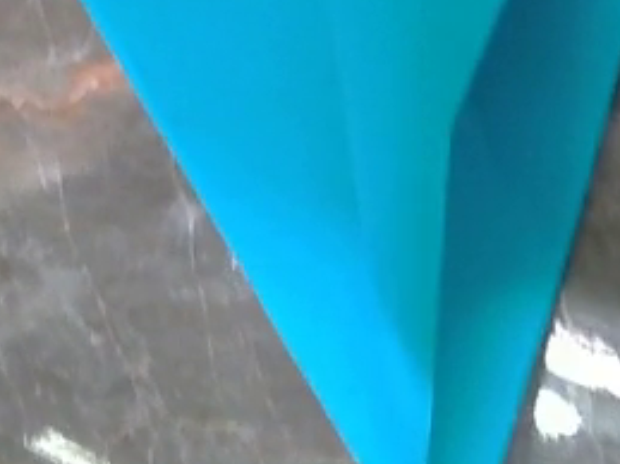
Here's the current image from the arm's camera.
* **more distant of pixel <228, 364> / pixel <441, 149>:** pixel <228, 364>
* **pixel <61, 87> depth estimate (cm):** 15.4
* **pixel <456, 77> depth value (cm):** 11.8
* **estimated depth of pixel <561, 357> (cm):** 12.5
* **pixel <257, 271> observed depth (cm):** 14.3
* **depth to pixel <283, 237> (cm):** 14.0
